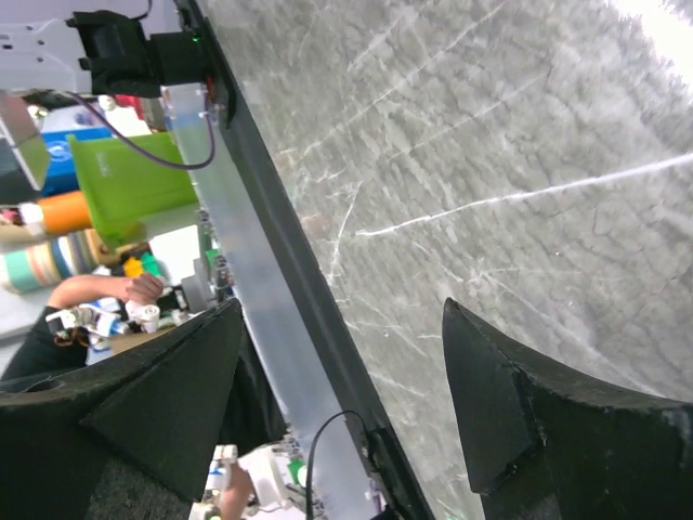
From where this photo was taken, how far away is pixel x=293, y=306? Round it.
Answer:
0.54m.
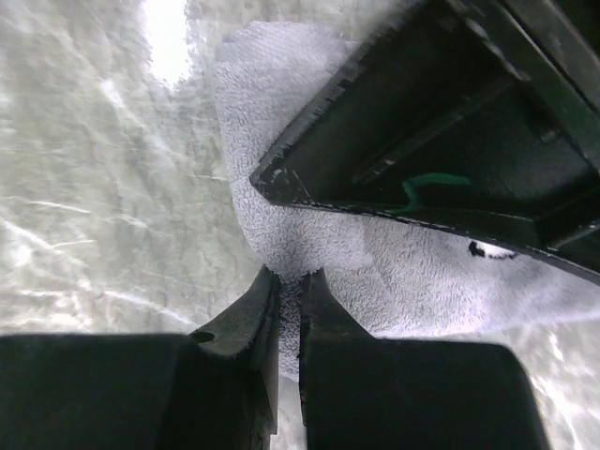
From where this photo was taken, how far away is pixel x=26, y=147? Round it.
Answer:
0.14m.
